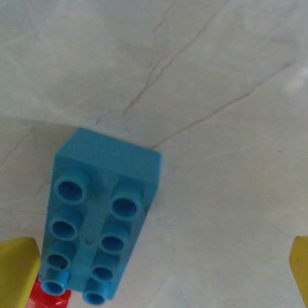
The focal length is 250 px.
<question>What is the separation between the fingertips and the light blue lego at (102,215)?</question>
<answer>About 1.1 in.</answer>
